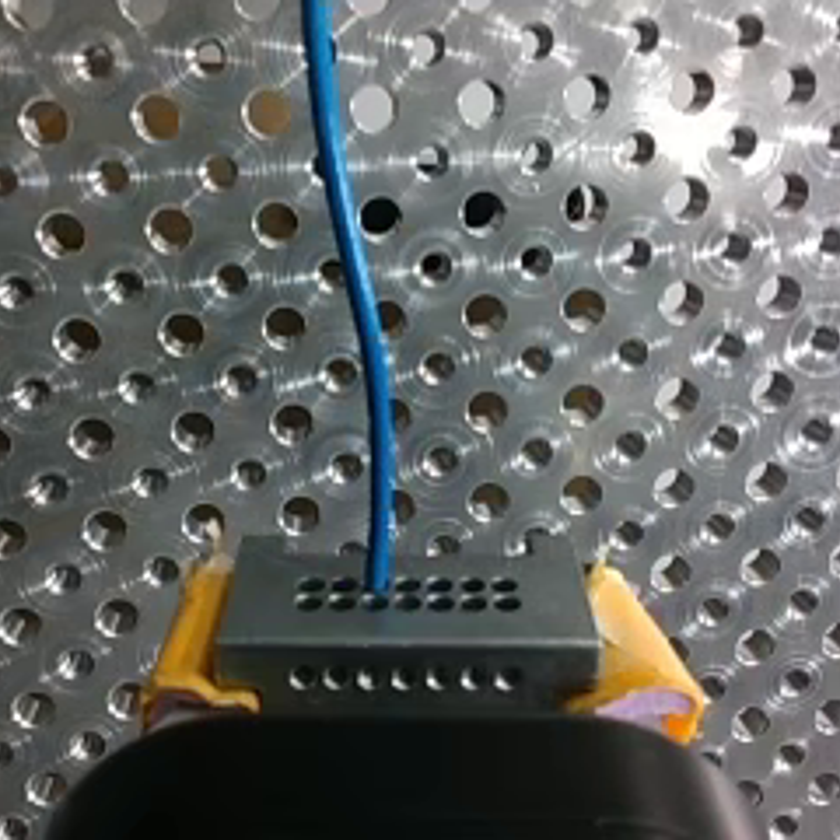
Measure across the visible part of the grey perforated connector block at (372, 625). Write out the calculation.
Real span: about 4.0 cm
Endpoints: (221, 628), (592, 623)
Apparent span = sqrt((592 - 221)^2 + (628 - 623)^2) = 371 px
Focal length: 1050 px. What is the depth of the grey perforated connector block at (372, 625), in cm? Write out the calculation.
Depth = focal length * real span / apparent span = 1050 * 4.0 / 371 = 11.3 cm
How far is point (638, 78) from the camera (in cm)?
19.9
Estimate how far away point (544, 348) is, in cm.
21.4
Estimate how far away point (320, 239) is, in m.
0.203
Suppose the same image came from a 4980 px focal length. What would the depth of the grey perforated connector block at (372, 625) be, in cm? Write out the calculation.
Depth = focal length * real span / apparent span = 4980 * 4.0 / 371 = 53.7 cm
